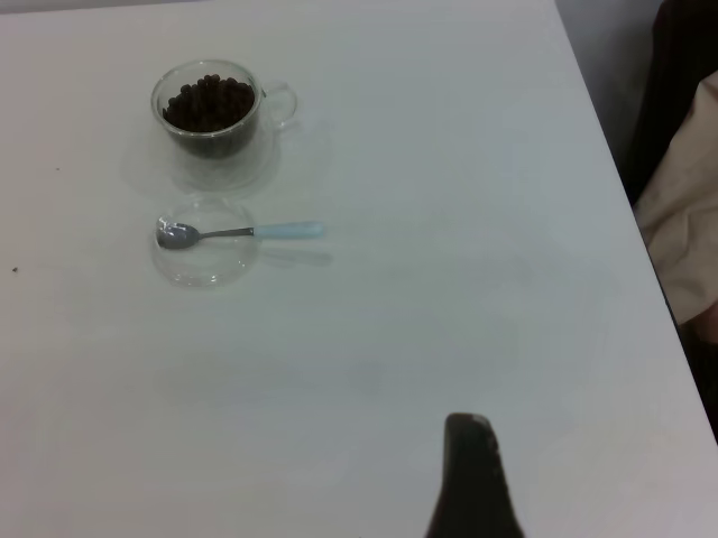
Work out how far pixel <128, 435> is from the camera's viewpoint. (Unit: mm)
481 mm

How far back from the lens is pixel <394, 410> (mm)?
487 mm

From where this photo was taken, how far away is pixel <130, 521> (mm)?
451 mm

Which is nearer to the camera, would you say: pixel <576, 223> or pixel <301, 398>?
pixel <301, 398>

